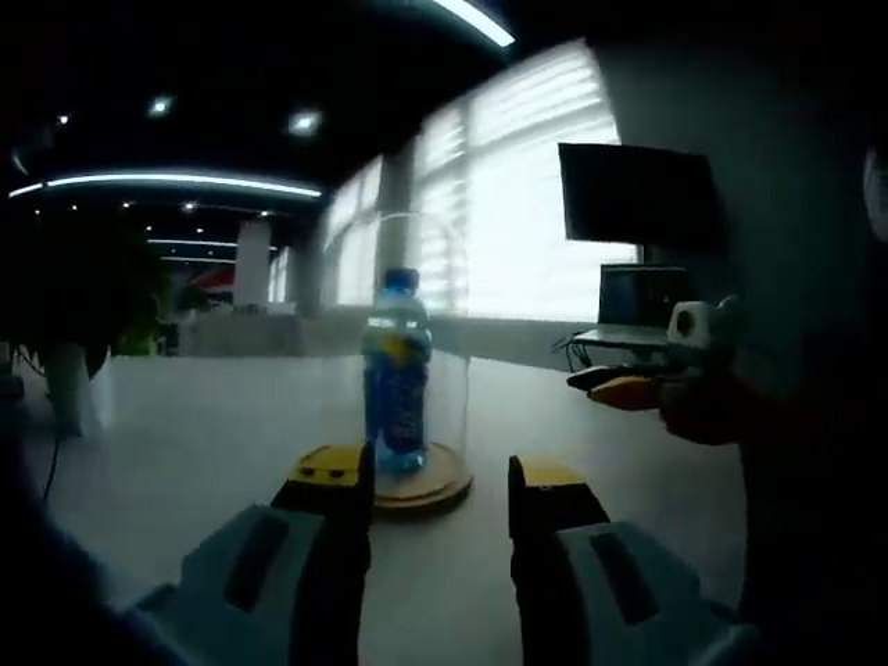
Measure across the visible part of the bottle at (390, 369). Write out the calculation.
Real span ≈ 6.1 cm
Endpoints: (365, 369), (426, 369)
Apparent span = 426 − 365 = 61 px
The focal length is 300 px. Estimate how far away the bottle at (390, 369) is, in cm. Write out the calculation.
Distance = focal length × real span ÷ apparent span = 300 × 6.1 ÷ 61 = 30.0 cm
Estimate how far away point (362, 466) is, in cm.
9.4
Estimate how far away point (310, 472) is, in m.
0.079
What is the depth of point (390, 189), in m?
2.821
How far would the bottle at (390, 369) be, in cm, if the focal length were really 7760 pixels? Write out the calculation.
Distance = focal length × real span ÷ apparent span = 7760 × 6.1 ÷ 61 = 776.0 cm
